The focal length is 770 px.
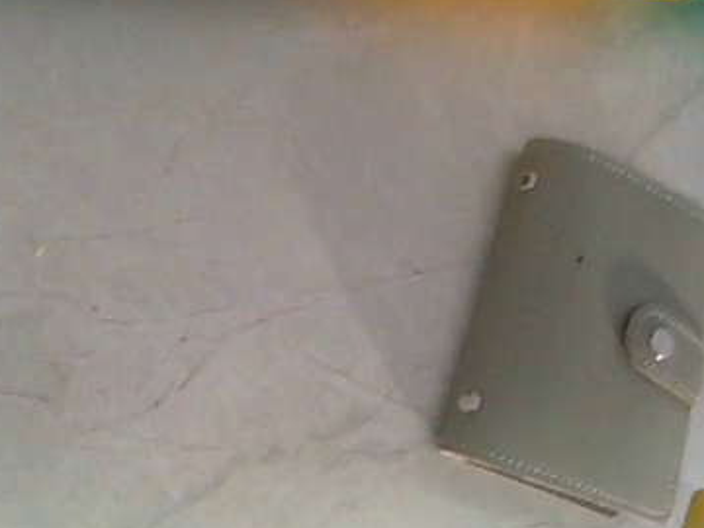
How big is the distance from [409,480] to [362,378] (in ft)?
0.110

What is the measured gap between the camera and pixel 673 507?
0.272 m

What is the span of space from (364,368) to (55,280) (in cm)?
9.2

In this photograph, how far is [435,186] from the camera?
0.248 meters

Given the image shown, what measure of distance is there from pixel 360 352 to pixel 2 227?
0.107 meters

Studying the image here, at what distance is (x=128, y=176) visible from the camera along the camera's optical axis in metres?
0.208

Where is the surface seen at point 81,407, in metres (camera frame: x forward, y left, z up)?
(0.196, 0.071, -0.038)

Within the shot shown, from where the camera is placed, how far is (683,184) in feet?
0.959

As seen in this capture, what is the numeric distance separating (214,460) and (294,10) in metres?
0.136

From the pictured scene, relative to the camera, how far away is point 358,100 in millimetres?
241

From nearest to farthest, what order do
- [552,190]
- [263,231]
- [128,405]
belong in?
[128,405], [263,231], [552,190]

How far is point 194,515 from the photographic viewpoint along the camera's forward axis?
0.205 meters

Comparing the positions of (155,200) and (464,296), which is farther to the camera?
(464,296)

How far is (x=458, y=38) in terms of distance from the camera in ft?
0.852

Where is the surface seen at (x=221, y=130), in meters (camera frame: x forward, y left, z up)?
(0.221, 0.038, 0.039)

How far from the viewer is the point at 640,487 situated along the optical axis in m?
0.245

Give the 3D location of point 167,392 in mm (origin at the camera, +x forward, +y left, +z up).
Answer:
(206, 50, -35)

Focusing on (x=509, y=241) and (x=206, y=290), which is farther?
(x=509, y=241)

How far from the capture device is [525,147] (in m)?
0.255

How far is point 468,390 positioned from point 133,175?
116 mm

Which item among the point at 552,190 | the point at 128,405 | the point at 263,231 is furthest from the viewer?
the point at 552,190

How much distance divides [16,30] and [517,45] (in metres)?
0.164

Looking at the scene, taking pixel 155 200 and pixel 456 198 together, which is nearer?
pixel 155 200
